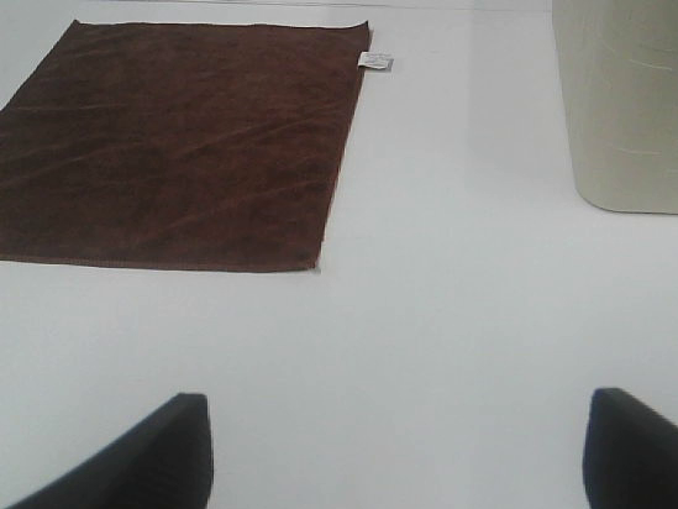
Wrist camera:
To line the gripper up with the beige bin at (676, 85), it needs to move 17.4 centimetres right.
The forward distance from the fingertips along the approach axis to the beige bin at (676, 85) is 28.6 centimetres.
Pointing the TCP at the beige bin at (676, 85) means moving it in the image up.
